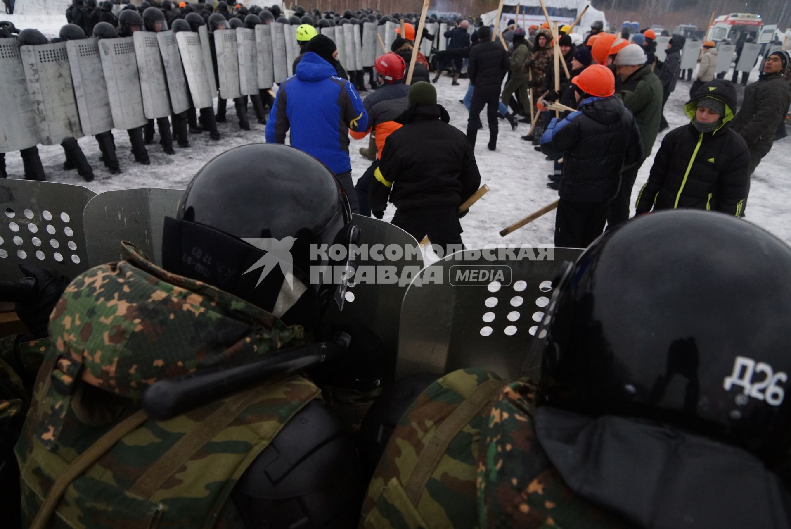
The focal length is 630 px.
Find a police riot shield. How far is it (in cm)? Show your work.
Pixel: (477, 310)
Edge pixels: (398, 355), (581, 252)
Size in pixels = sqrt((581 - 398)^2 + (355 - 252)^2) = 210 px
True size ≈ 60.4 cm
Distance from the camera = focal length * true size / size in pixels = 630 * 60.4 / 210 = 181.2 cm
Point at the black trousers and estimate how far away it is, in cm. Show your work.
Pixel: (432, 225)
Edge pixels: (393, 215), (461, 231)
Size in pixels = sqrt((461 - 393)^2 + (231 - 215)^2) = 70 px
True size ≈ 35.4 cm
Distance from the camera = focal length * true size / size in pixels = 630 * 35.4 / 70 = 318.6 cm
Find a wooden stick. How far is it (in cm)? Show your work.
Pixel: (465, 205)
Edge pixels: (420, 245), (488, 186)
Size in pixels = sqrt((488 - 420)^2 + (245 - 186)^2) = 90 px
True size ≈ 46.2 cm
Distance from the camera = focal length * true size / size in pixels = 630 * 46.2 / 90 = 323.4 cm
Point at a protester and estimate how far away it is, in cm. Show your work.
Pixel: (590, 156)
Edge pixels: (576, 246), (604, 67)
Size in pixels = sqrt((604 - 576)^2 + (246 - 67)^2) = 181 px
True size ≈ 108.5 cm
Distance from the camera = focal length * true size / size in pixels = 630 * 108.5 / 181 = 377.7 cm
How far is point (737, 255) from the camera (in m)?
1.29
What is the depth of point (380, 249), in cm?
194.1
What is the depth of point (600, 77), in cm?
365.7
